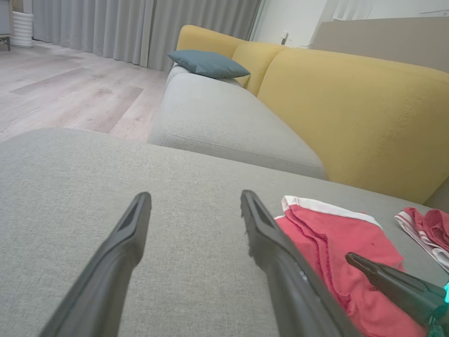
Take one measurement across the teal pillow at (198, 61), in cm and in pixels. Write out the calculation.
Physical span ~ 66.5 cm
Edges: (167, 54), (250, 73)
Apparent span = sqrt((250 - 167)**2 + (73 - 54)**2) = 85 px
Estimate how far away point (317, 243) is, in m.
0.223
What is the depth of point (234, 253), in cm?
25.7
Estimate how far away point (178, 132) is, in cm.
64.9
